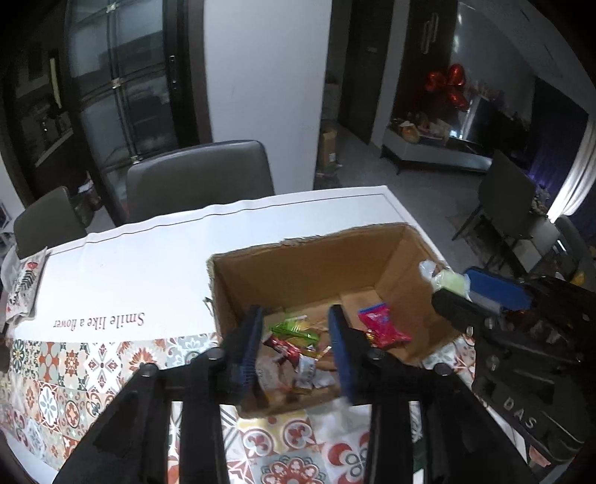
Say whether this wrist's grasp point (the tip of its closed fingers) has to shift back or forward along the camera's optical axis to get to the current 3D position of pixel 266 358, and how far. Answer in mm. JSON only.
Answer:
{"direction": "forward", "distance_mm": 124}

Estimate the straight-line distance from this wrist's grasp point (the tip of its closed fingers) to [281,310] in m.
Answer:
0.20

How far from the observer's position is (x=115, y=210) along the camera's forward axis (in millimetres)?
1205

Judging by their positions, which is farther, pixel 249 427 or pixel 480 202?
pixel 480 202

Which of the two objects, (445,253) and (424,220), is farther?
(424,220)

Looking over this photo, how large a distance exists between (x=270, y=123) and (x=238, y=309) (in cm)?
108.7

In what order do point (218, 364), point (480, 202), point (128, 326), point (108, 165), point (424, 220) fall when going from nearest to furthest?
1. point (218, 364)
2. point (128, 326)
3. point (108, 165)
4. point (480, 202)
5. point (424, 220)

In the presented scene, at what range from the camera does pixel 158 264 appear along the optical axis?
0.38 meters

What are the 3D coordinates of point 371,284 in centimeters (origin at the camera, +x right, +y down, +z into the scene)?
(12.1, 5.0, 34.9)

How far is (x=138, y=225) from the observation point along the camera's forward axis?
0.44 metres

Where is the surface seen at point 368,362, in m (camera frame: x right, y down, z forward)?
(0.028, 0.041, 0.076)

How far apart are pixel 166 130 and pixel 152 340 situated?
46.59 inches

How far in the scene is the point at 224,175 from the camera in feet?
1.63

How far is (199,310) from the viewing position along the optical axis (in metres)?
0.33

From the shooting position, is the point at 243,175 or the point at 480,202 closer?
the point at 243,175

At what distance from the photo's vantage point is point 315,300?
332mm

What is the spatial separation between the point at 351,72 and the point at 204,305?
10.951 ft

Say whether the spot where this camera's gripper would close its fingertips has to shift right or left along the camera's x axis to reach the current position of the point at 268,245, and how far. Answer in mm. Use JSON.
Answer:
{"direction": "left", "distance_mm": 25}

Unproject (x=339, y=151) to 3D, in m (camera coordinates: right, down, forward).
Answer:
(0.482, -1.108, 2.290)

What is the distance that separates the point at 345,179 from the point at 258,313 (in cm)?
196.8

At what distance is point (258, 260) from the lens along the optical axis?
8.80 inches

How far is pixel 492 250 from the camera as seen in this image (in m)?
1.44

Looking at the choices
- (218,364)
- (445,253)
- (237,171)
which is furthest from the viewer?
(445,253)

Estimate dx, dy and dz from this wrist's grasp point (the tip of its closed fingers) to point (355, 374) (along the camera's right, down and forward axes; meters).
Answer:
(0.022, 0.009, -0.057)

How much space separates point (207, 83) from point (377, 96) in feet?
6.73

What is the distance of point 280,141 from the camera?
116.4 cm

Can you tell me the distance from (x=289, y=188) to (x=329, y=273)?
4.079ft
